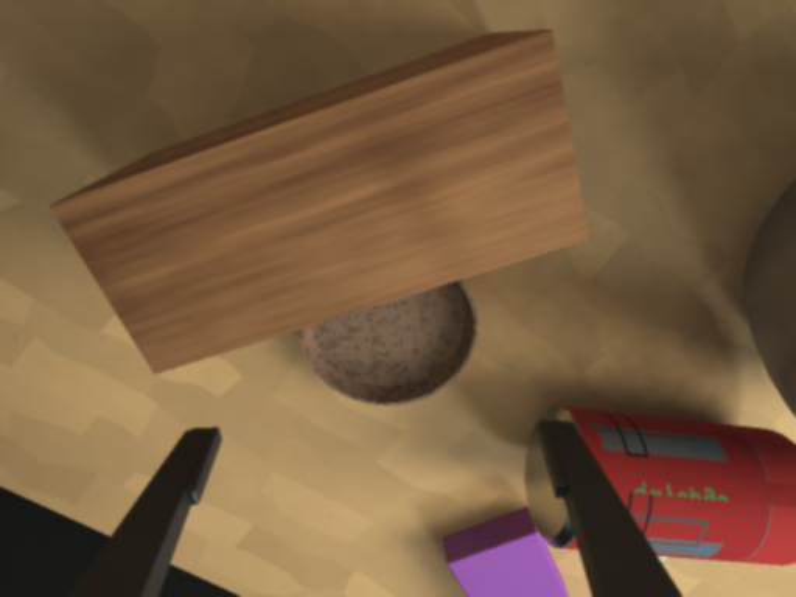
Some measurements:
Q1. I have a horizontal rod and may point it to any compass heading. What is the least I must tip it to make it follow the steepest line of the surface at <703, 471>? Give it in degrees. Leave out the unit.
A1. 54

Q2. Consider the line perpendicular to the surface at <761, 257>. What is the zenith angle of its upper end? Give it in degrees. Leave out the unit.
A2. 68

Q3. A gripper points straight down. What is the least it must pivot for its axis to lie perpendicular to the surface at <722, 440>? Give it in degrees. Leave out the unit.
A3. 85

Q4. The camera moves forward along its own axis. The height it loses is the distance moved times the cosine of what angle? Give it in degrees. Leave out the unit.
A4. 25

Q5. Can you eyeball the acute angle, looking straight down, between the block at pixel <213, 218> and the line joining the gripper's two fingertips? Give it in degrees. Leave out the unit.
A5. 16

